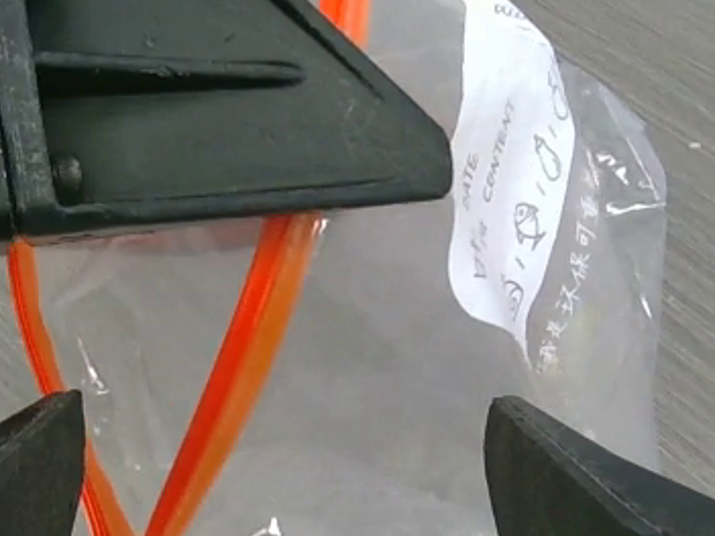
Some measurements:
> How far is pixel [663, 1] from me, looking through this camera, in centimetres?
Roughly 52.0cm.
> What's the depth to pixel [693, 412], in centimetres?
About 38.7cm from the camera.
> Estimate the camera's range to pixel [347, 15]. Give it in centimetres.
Looks like 15.6cm.
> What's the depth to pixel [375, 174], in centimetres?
Its depth is about 14.5cm.
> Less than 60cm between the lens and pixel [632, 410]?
Yes.
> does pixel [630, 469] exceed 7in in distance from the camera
No.
